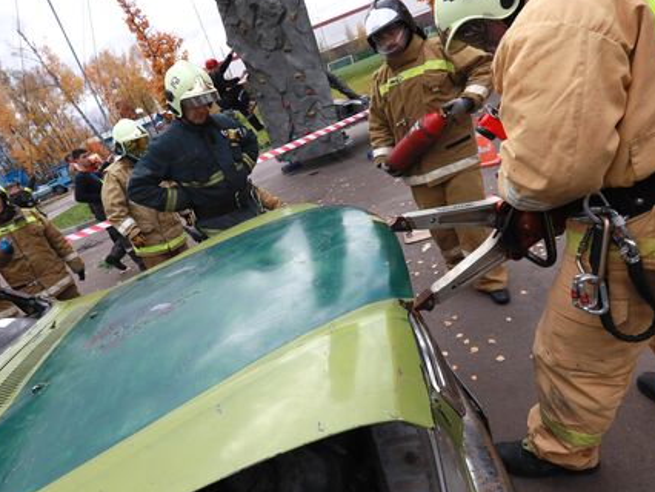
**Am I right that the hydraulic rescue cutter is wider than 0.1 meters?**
yes

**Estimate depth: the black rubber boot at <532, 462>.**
1.91 meters

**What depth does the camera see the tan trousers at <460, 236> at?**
3.00 meters

